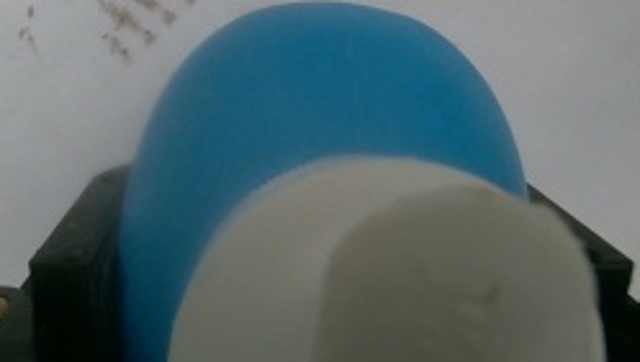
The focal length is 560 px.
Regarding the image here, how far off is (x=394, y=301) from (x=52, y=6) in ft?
0.685

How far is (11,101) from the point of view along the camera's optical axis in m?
0.211

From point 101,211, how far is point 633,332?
0.248 ft

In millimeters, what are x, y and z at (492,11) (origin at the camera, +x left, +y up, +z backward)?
(-69, 69, -234)

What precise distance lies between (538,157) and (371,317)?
208 mm

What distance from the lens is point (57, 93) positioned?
213 mm

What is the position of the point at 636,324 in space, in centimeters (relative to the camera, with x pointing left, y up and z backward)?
(-4.0, -1.8, -7.7)

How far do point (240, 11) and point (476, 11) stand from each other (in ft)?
0.314

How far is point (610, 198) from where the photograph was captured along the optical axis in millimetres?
249

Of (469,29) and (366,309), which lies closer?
(366,309)

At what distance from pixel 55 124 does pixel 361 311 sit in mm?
198

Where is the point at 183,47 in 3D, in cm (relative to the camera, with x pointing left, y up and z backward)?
(5.5, 5.4, -21.8)

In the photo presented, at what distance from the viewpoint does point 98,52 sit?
0.214 meters

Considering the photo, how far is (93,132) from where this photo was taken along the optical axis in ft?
0.710

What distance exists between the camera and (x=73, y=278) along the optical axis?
70 millimetres

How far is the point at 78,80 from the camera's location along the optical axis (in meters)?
0.214

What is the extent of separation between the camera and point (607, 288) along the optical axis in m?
0.081

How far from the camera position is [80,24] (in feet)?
0.694
